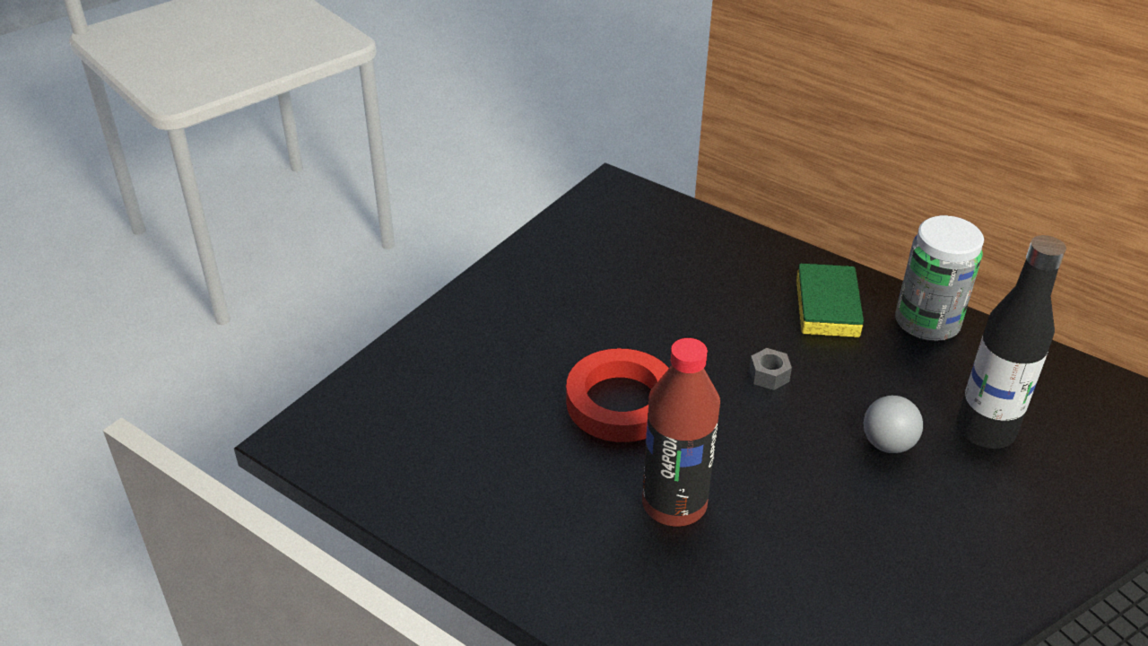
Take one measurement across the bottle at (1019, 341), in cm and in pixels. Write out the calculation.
True span ≈ 5.8 cm
Edge pixels: (985, 330), (1047, 351)
Apparent span = √((1047 - 985)² + (351 - 330)²) = 65 px
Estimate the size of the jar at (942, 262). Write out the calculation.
True span ≈ 13.7 cm
Edge pixels: (921, 339), (956, 217)
Apparent span = √((956 - 921)² + (339 - 217)²) = 127 px
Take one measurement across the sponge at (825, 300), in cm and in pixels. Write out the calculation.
True span ≈ 6.8 cm
Edge pixels: (798, 300), (859, 300)
Apparent span = 859 - 798 = 61 px
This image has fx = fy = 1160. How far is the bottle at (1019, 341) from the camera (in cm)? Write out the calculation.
Depth = focal length × true span / apparent span = 1160 × 5.8 / 65 = 103.5 cm
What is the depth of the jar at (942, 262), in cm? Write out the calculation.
Depth = focal length × true span / apparent span = 1160 × 13.7 / 127 = 125.1 cm
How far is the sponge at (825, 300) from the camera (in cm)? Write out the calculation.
Depth = focal length × true span / apparent span = 1160 × 6.8 / 61 = 129.3 cm
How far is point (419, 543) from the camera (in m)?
1.063
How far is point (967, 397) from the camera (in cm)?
115.2
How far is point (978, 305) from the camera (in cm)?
165.6
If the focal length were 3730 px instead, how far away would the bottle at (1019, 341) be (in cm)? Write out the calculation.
Depth = focal length × true span / apparent span = 3730 × 5.8 / 65 = 332.8 cm
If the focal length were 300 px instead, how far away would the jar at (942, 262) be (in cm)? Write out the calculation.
Depth = focal length × true span / apparent span = 300 × 13.7 / 127 = 32.4 cm
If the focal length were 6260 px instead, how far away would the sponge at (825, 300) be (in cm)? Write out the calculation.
Depth = focal length × true span / apparent span = 6260 × 6.8 / 61 = 697.8 cm
